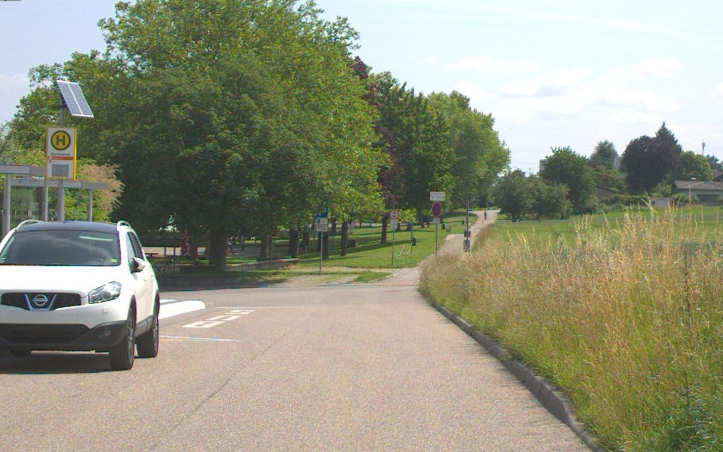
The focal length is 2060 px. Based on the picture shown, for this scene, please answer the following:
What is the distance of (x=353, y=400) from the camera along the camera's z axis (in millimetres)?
18162

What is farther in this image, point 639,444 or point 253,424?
point 253,424

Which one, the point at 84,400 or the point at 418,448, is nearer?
the point at 418,448

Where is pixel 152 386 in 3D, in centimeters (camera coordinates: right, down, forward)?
(-199, 153, 1969)

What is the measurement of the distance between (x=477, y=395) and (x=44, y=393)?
3925 millimetres

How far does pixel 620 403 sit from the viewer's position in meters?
13.6

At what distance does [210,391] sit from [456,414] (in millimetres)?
3054

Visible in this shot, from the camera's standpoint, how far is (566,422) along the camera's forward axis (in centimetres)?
1615

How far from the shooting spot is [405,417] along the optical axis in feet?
54.2

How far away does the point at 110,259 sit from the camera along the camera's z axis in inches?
892

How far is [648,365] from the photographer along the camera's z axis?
1317cm

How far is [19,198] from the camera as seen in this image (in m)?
42.5

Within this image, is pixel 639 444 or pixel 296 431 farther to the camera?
pixel 296 431

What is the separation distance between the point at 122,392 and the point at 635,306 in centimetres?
516

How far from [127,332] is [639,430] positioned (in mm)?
10106

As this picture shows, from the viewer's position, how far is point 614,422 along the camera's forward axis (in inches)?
546

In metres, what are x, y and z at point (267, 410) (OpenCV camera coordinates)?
(-0.77, 1.51, 16.91)

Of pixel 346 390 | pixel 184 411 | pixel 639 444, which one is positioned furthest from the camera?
pixel 346 390

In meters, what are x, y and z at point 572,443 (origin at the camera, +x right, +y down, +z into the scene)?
(1.50, 1.54, 14.54)

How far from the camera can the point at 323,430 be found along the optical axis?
603 inches

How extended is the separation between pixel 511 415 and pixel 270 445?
316 centimetres

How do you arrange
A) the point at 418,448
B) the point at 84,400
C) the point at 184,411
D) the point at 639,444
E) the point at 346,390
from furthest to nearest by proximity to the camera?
the point at 346,390, the point at 84,400, the point at 184,411, the point at 418,448, the point at 639,444

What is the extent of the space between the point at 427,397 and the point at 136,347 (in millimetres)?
4799
